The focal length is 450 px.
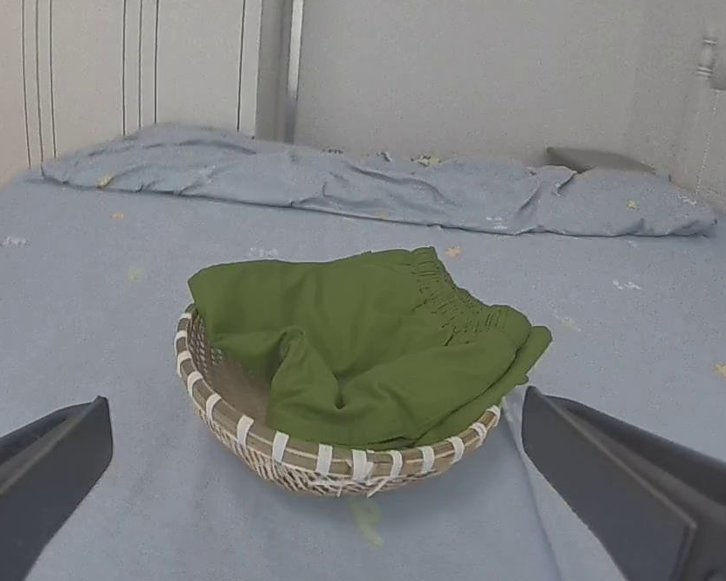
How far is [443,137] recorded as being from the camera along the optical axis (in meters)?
1.871

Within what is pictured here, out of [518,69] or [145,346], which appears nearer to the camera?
[145,346]

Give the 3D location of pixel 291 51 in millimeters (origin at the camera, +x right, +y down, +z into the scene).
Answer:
(-286, -969, 1653)

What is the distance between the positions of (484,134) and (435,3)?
1.983ft

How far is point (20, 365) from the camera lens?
15.61 inches

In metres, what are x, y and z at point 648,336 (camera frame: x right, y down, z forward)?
(0.399, 0.080, 0.596)

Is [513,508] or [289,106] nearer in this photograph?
[513,508]

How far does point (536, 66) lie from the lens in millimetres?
1730

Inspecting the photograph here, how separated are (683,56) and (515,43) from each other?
2.277 ft

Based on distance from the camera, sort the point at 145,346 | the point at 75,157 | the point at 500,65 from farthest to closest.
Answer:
the point at 500,65 > the point at 75,157 > the point at 145,346

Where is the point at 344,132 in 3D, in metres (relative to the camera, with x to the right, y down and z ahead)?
(-0.073, -0.672, 1.852)

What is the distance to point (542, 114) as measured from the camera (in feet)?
5.990

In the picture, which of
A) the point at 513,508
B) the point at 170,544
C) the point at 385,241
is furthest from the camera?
the point at 385,241

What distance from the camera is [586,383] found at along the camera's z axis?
1.641 ft

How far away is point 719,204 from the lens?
1.279 metres

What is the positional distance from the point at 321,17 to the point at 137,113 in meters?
0.856

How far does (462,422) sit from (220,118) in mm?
1276

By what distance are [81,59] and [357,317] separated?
140.7cm

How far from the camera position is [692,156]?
138.5 cm

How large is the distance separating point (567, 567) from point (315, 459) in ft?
0.680

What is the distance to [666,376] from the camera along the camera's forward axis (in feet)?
1.689

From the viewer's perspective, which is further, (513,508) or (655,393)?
(655,393)

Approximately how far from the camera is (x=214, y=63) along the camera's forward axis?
1.227 metres
